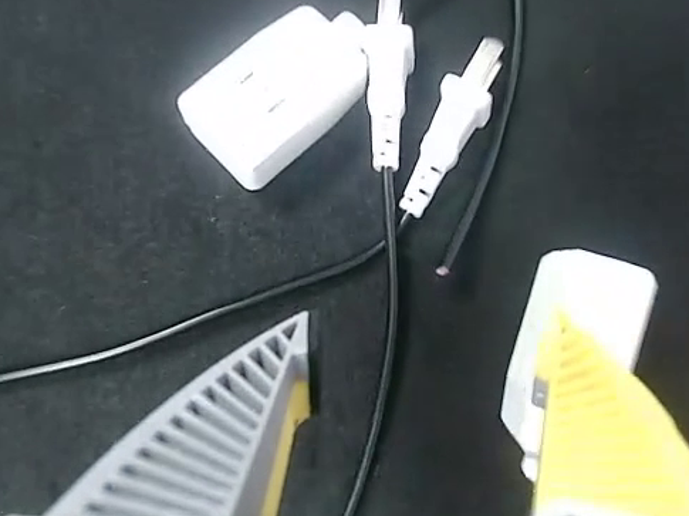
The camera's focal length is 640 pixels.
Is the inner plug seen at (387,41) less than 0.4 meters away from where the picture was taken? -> yep
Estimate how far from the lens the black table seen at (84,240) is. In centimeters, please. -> 18.5 centimeters
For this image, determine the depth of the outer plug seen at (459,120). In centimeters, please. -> 17.6 centimeters
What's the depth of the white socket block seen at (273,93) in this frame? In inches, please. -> 6.9 inches
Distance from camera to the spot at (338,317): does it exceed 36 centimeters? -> nope
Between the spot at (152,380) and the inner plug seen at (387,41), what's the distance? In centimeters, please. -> 11.3 centimeters
